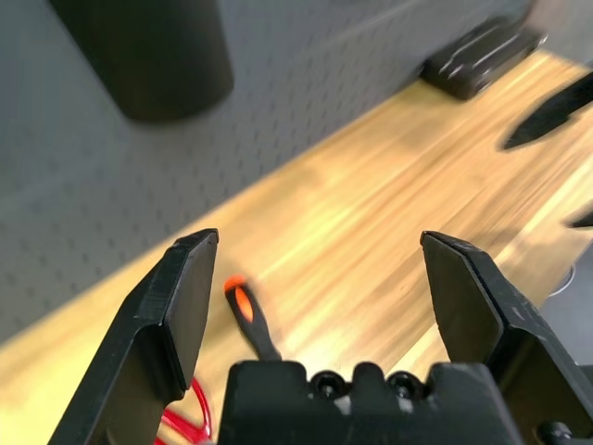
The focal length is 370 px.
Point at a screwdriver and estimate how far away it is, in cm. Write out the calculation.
Position in the image: (247, 312)
Endpoints: (239, 325), (263, 315)
Span in the image = √((263 - 239)² + (325 - 315)²) = 26 px
Real span ≈ 2.2 cm
Depth = focal length · real span / span in the image = 370 · 2.2 / 26 = 31.3 cm
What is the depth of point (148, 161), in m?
0.306
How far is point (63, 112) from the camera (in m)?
0.238
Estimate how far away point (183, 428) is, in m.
0.273
